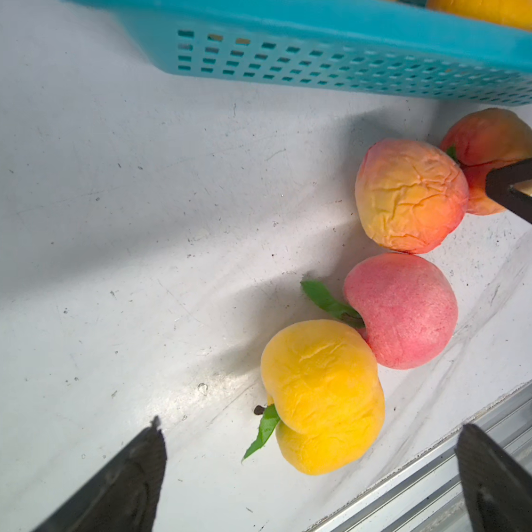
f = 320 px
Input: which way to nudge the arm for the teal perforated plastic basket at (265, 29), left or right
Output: left
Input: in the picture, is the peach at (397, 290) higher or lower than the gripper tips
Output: Higher.
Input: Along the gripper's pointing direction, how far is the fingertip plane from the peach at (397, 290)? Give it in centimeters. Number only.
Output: 9.3
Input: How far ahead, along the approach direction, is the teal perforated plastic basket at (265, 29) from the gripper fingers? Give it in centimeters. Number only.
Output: 5.4
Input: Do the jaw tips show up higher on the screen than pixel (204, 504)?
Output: Yep.
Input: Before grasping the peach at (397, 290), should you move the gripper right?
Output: Yep.
